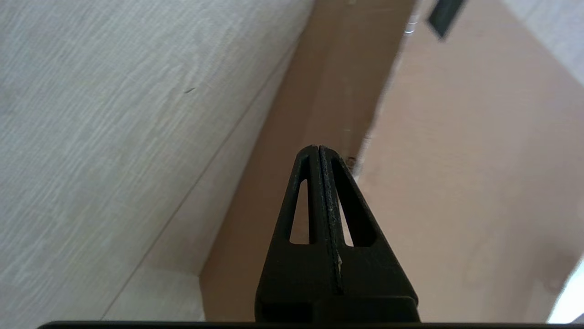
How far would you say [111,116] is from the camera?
24.3cm

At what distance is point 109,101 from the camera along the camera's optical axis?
0.788ft

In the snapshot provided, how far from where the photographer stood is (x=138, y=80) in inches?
9.46

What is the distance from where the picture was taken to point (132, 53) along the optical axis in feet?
0.77

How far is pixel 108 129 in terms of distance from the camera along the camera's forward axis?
246 millimetres

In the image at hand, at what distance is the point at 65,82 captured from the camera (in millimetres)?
230

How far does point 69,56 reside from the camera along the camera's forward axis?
0.23 metres

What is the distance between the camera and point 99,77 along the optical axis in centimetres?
23.4

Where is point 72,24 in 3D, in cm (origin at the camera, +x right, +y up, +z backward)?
(-16.2, 10.7, -21.8)

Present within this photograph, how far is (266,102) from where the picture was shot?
28.1cm
